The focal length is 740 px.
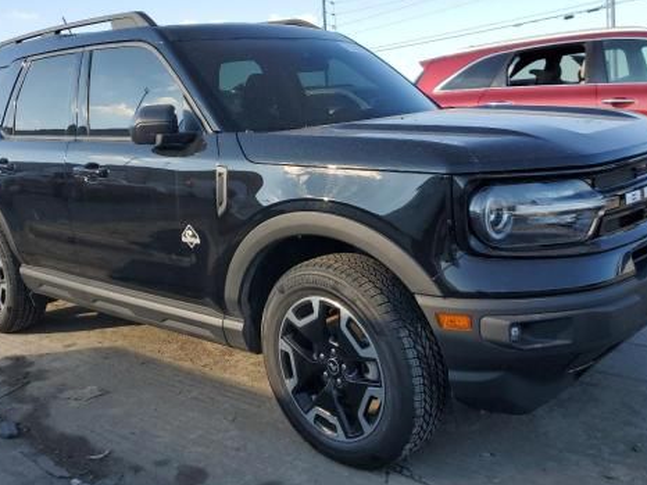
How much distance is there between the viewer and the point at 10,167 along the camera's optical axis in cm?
442

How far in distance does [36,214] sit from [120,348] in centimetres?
94

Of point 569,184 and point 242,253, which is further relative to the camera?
point 242,253

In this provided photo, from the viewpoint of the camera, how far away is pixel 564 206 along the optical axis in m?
2.51

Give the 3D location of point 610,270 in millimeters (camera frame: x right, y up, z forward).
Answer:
(979, -94, 2533)

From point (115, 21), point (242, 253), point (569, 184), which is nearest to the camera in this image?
point (569, 184)

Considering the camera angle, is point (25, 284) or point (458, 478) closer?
point (458, 478)

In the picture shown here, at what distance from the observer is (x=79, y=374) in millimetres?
4125

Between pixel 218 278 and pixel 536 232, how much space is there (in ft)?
4.67

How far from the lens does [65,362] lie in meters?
4.33

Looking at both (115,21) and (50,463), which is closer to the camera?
(50,463)

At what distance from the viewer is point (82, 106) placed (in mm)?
4027

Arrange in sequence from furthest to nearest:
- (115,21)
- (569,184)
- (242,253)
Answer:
(115,21), (242,253), (569,184)

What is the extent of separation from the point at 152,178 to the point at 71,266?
1005mm

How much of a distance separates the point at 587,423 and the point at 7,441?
2.59m

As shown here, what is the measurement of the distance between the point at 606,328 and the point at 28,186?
327cm

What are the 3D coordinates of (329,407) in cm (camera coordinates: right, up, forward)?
(3, -68, 303)

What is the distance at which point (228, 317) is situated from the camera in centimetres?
331

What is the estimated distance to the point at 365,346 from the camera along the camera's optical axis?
2808mm

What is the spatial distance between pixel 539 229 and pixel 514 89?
559 cm

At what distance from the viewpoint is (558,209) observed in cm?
251

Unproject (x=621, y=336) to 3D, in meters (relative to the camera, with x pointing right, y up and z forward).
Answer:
(1.03, -0.33, 2.56)

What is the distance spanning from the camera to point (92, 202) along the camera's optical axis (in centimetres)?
379
